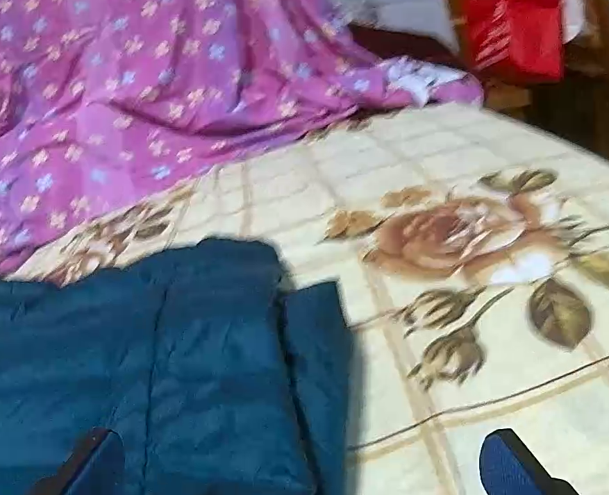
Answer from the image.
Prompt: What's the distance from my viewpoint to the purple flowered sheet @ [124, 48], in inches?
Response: Approximately 36.5 inches.

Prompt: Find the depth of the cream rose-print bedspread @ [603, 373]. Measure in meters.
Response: Approximately 0.185 meters.

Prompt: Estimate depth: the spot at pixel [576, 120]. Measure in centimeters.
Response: About 91.7 centimeters.

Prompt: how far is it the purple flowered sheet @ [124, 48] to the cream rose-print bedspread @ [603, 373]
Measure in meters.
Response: Approximately 1.118 meters.

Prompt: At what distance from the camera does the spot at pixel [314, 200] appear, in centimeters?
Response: 49.4 centimeters, roughly.

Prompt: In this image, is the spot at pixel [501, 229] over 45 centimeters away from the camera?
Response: no

